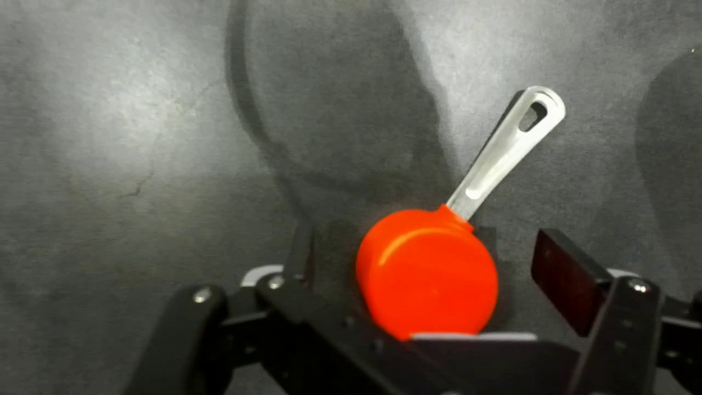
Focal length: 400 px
<question>Give the depth of the red cup near (439, 290) relative to the camera. Report lengths in centimetres. A rough figure will do.</question>
<answer>15</answer>
<question>What is the distance between the spot at pixel (668, 215) and the red cup near (439, 290), measured point to point, in centimetres? A rough figure will do.</question>
<answer>13</answer>
<question>What's the camera depth reading for the spot at pixel (453, 63), in centimetres? A rough figure will do.</question>
<answer>18</answer>
<question>Depth reading at the spot at pixel (259, 159), in centimetres? A rough figure will do.</question>
<answer>18</answer>
<question>how far away is the spot at pixel (427, 113) from the camera in this shot
Report lengths in centimetres. A rough figure will do.</question>
<answer>18</answer>
